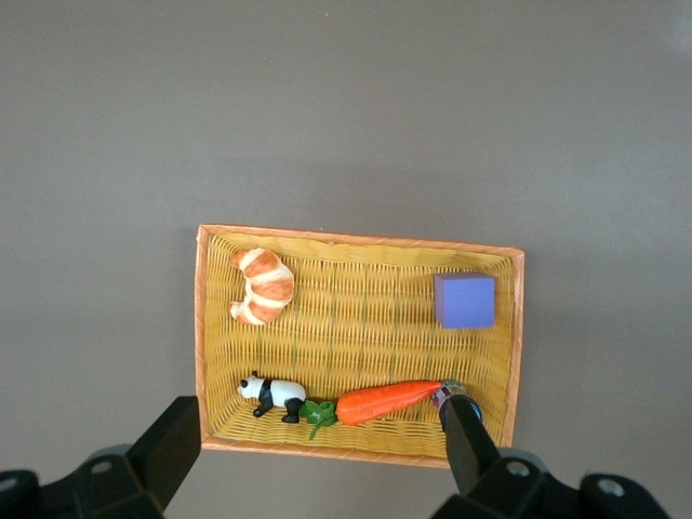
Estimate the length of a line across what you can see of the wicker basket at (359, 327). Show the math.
Physical span: about 39.6 cm
Edge pixels: (196, 335), (519, 360)
Span in the image = sqrt((519 - 196)^2 + (360 - 335)^2) = 324 px
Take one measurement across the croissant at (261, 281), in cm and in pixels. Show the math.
Physical span: about 9.4 cm
Edge pixels: (261, 249), (262, 323)
Span in the image = sqrt((262 - 261)^2 + (323 - 249)^2) = 74 px
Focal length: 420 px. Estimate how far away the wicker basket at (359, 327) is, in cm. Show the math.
Distance from the camera = focal length * physical span / span in the image = 420 * 39.6 / 324 = 51.3 cm
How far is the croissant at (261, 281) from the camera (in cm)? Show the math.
Distance from the camera = focal length * physical span / span in the image = 420 * 9.4 / 74 = 53.4 cm
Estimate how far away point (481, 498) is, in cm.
9.0
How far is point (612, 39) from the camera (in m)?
0.535
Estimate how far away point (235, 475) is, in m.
0.600
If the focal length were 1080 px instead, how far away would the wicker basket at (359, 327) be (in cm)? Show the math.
Distance from the camera = focal length * physical span / span in the image = 1080 * 39.6 / 324 = 132.0 cm
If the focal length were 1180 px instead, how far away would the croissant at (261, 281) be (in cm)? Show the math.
Distance from the camera = focal length * physical span / span in the image = 1180 * 9.4 / 74 = 149.9 cm
